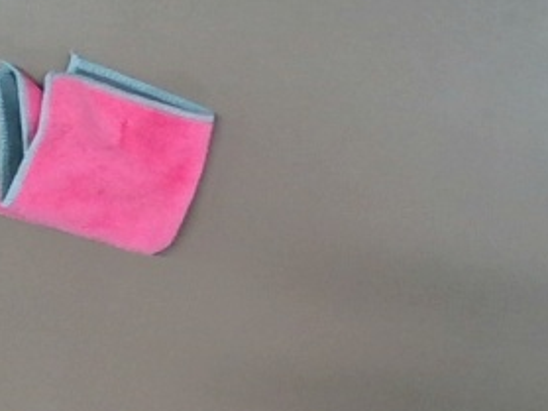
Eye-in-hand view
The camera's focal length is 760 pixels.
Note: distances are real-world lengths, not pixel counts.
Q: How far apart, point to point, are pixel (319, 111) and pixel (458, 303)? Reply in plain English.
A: The straight-line distance between pixel (319, 111) and pixel (458, 303) is 18.4 centimetres.
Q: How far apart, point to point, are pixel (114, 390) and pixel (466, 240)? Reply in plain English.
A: The straight-line distance between pixel (114, 390) and pixel (466, 240) is 29.4 centimetres.
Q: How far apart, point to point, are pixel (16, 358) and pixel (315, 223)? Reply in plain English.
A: The straight-line distance between pixel (16, 358) and pixel (315, 223) is 25.4 centimetres.
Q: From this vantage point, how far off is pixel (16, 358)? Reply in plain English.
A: The camera sees pixel (16, 358) at a depth of 56.9 centimetres.
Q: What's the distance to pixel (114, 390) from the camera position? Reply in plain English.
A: The distance between the lens and pixel (114, 390) is 58.2 centimetres.
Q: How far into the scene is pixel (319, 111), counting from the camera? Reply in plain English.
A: The estimated depth of pixel (319, 111) from the camera is 56.3 centimetres.
